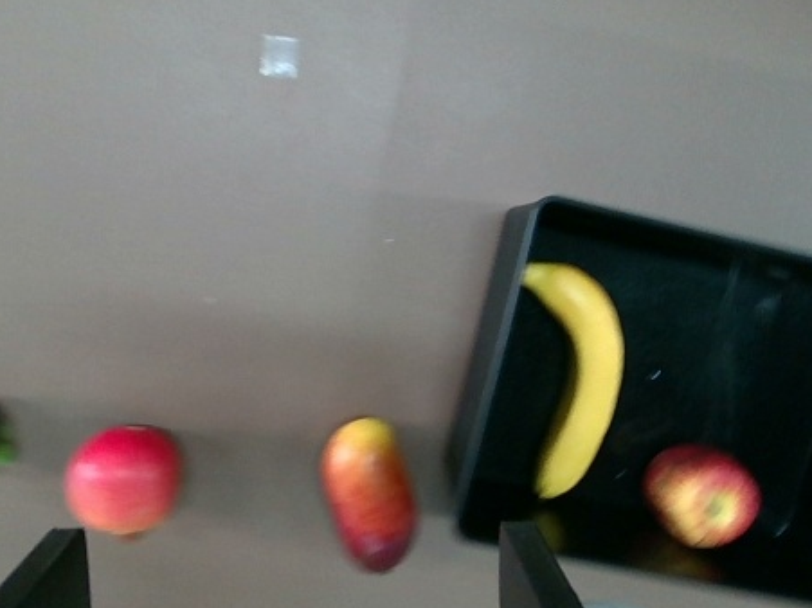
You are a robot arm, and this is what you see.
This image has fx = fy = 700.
### Is the red apple at x=703, y=495 small enough across to fit a 150mm opening? Return a boolean.
true

### What is the depth value of the yellow banana (millimeters)?
521mm

### How far does the red apple at x=703, y=495 lie from the point of view of this shot (millimeters)?
517mm

